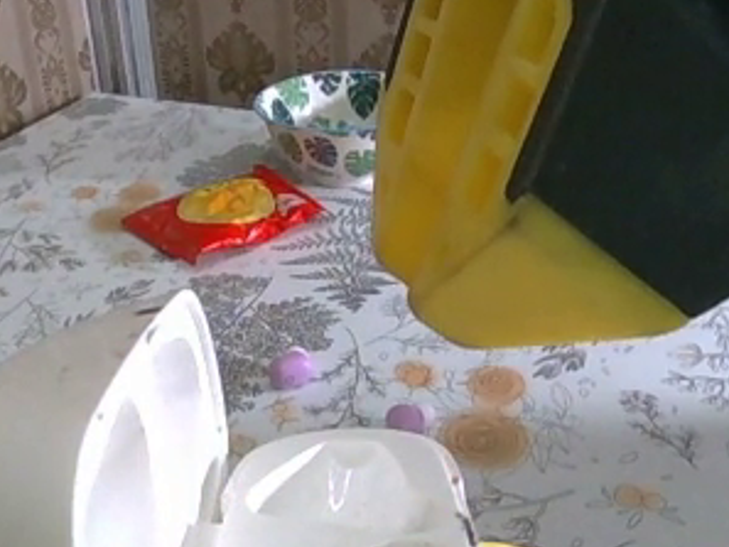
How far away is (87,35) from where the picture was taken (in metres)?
0.85

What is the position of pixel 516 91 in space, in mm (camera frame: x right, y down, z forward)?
(22, -26, 136)

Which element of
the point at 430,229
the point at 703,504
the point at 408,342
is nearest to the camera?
the point at 430,229

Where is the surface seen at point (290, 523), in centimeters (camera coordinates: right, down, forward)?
(-0.6, 1.9, 7.5)

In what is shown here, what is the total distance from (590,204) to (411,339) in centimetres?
36.1

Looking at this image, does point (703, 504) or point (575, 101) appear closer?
point (575, 101)

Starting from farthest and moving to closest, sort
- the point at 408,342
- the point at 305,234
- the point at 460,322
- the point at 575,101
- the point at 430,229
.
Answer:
the point at 305,234, the point at 408,342, the point at 430,229, the point at 460,322, the point at 575,101

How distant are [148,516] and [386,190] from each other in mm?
119

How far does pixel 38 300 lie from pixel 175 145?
0.23m

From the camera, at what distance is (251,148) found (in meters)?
0.72

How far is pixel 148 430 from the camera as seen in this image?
0.07m

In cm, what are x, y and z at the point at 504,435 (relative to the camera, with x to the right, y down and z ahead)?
(6.1, 7.1, 42.2)

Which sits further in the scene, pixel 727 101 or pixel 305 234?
pixel 305 234

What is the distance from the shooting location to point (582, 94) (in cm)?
12.3

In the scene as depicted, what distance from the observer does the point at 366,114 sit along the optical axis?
27.48 inches

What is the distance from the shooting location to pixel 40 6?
78.1 centimetres

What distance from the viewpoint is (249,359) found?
47.4 centimetres

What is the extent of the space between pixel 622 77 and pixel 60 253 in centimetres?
50.3

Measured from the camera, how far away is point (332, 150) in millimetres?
620

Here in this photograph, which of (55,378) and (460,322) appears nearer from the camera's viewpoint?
(55,378)

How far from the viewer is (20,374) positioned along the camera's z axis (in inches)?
2.54

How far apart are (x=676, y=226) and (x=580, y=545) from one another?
25.8 centimetres

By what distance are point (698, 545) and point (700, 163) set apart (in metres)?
0.27
